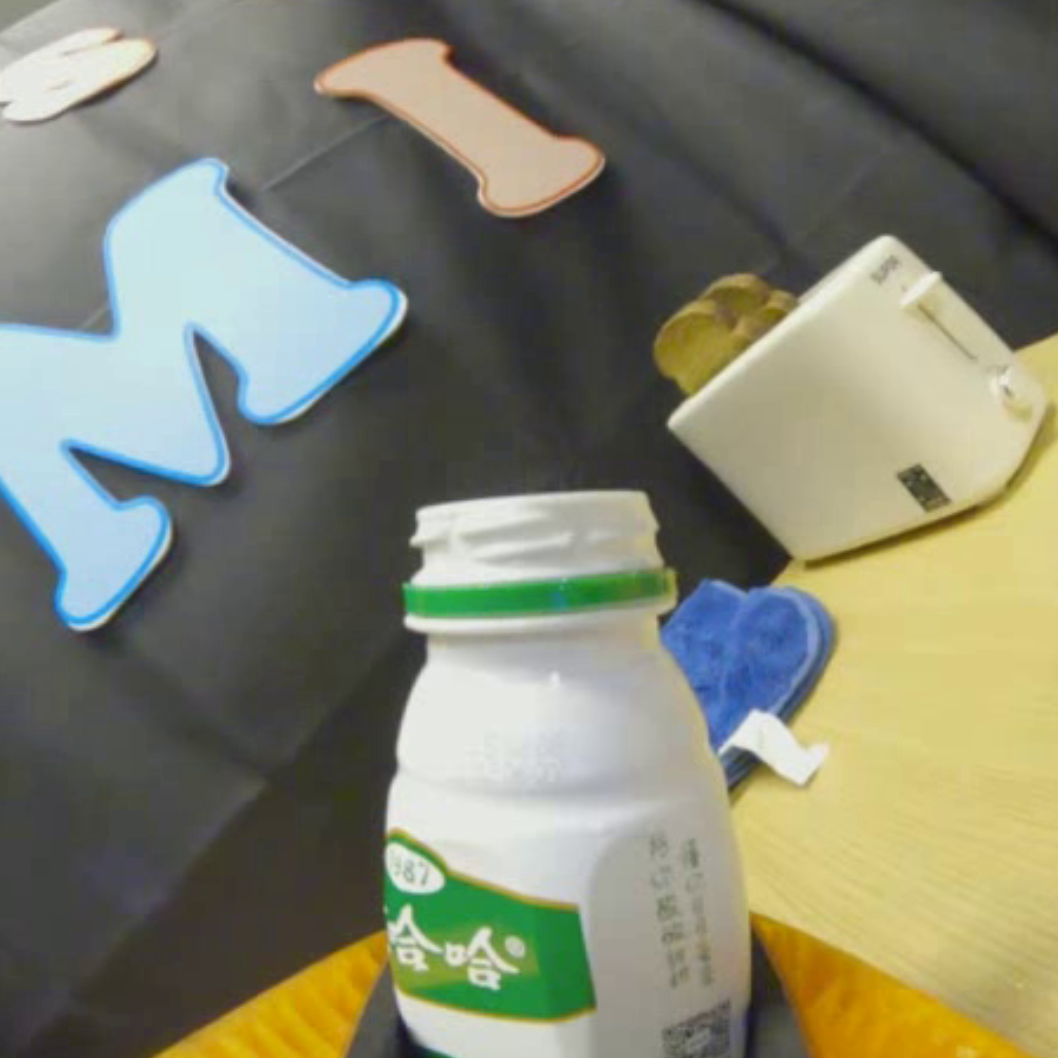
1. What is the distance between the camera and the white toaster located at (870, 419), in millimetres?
394 millimetres
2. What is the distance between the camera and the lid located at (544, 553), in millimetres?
92 millimetres
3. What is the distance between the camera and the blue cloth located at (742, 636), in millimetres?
467 millimetres
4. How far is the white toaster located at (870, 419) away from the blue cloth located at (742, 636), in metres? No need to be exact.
0.17 metres
